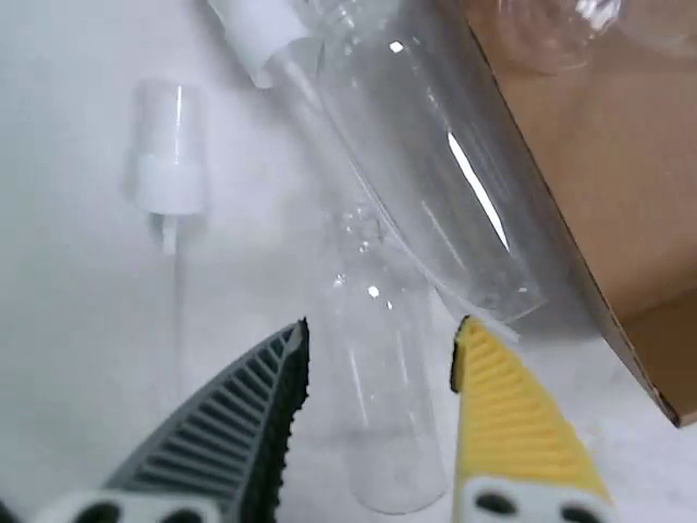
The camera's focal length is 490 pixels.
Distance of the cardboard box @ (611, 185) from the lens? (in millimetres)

Looks like 178 mm.

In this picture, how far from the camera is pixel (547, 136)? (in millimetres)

Pixel (547, 136) sits about 174 mm away.

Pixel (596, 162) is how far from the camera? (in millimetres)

About 176 mm.

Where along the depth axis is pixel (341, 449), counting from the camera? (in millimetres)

About 217 mm from the camera.

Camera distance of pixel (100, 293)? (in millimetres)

Pixel (100, 293) sits about 200 mm away.

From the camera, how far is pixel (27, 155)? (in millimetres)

It's 183 mm away.

